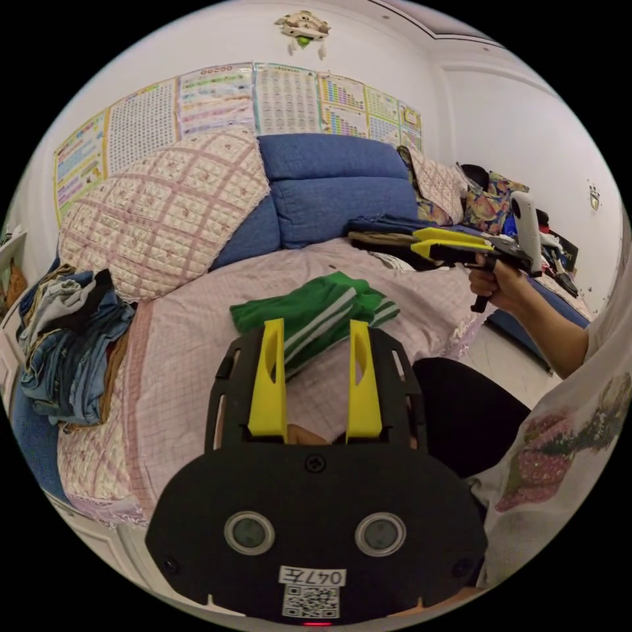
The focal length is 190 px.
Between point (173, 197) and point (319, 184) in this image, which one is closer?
point (173, 197)

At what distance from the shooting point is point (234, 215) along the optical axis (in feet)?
2.40

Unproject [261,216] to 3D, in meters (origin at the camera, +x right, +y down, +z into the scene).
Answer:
(-0.282, -0.543, 0.830)

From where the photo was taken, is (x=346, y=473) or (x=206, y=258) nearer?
(x=346, y=473)

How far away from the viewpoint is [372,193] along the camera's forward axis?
42.55 inches

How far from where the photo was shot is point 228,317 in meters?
0.57

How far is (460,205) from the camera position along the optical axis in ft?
5.81

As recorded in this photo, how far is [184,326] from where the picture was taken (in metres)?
0.55

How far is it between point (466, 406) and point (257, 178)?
116.1cm

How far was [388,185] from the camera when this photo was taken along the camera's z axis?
1163 mm

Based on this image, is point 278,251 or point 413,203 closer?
point 278,251

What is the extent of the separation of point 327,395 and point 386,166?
169.3cm

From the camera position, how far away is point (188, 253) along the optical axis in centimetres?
68.2

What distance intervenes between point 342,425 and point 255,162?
45.32 inches

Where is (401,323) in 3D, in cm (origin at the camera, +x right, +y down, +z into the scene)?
(24.8, 0.1, 50.9)

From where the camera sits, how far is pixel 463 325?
1.837 ft

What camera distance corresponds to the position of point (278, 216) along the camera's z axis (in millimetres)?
911

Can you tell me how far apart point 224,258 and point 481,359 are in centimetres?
188.1

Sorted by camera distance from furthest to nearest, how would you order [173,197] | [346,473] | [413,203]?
[413,203], [173,197], [346,473]

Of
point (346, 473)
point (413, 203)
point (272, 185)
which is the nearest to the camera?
point (346, 473)

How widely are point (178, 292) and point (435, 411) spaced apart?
100.5cm

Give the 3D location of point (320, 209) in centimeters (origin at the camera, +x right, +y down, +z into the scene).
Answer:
(2.1, -63.6, 93.2)

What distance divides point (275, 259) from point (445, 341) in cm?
82.2
